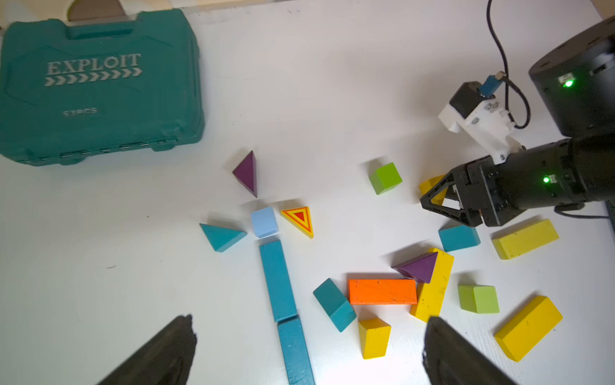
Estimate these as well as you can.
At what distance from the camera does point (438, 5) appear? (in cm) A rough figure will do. The depth is 46cm.
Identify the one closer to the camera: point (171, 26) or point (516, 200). Should be point (516, 200).
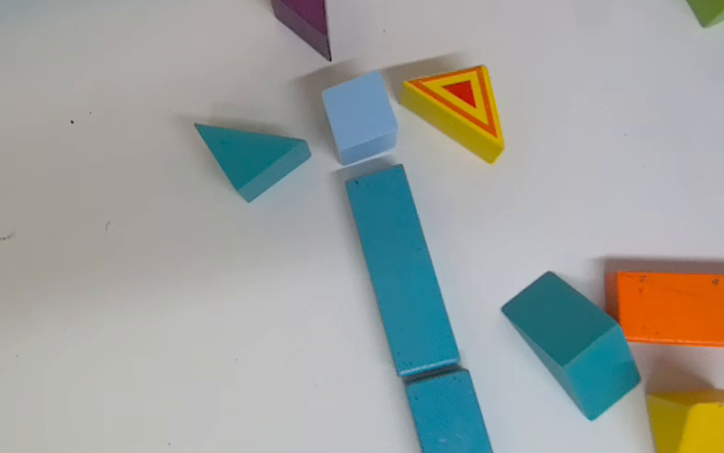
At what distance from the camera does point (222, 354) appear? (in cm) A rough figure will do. The depth is 31cm.
